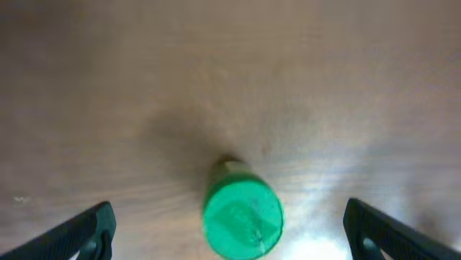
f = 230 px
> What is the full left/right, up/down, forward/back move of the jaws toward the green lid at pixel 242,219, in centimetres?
1.0 cm to the right, 7.3 cm down, 6.5 cm forward
